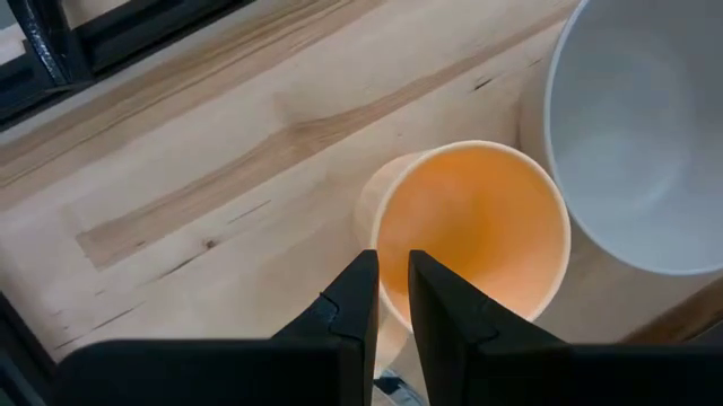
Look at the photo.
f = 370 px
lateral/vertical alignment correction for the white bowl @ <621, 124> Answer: 0.167 meters right; 0.023 meters up
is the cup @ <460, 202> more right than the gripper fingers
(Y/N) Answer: Y
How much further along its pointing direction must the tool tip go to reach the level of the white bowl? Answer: ~0.158 meters
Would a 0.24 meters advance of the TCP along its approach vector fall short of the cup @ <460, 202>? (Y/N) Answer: N
